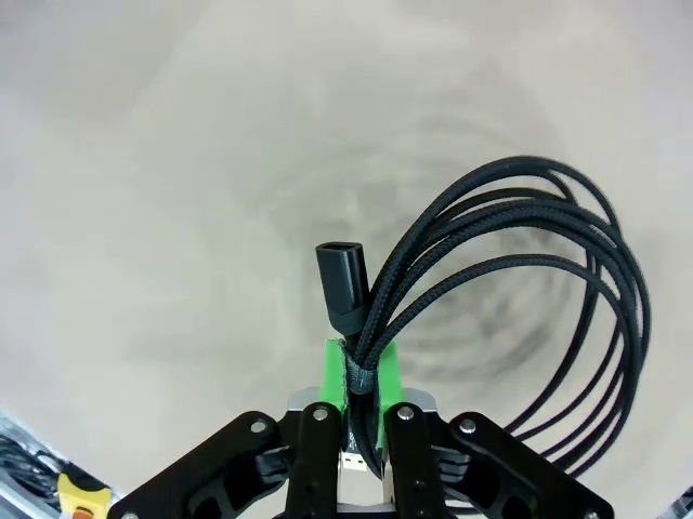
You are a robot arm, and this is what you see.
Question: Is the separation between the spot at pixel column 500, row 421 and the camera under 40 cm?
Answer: Yes

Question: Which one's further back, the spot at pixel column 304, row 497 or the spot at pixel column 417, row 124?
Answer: spot at pixel column 417, row 124

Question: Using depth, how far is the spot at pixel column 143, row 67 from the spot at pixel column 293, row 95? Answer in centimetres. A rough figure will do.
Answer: 7

